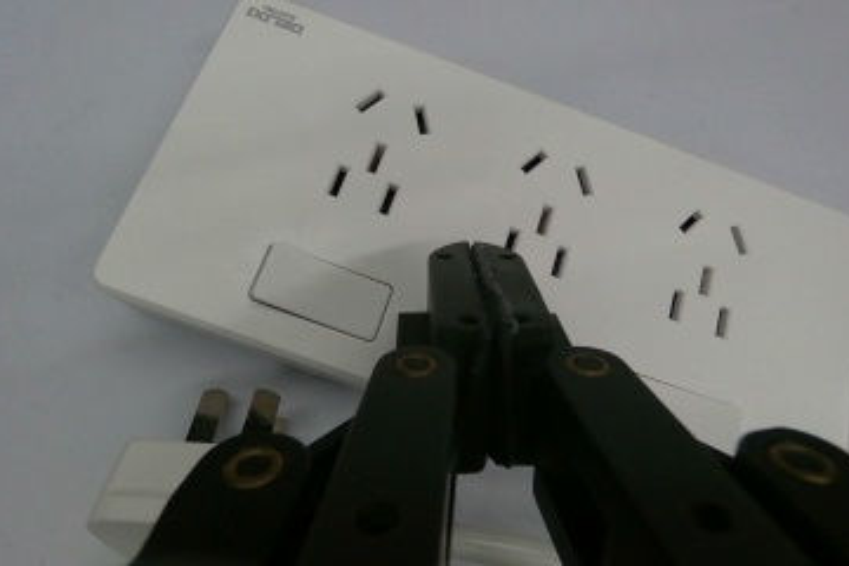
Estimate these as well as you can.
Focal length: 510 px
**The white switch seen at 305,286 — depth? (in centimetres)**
11.4 centimetres

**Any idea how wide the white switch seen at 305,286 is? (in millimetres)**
13 millimetres

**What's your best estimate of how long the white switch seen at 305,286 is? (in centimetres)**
2.9 centimetres

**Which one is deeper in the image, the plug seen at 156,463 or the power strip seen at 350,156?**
The power strip

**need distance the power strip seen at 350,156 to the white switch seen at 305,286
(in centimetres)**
3.4 centimetres

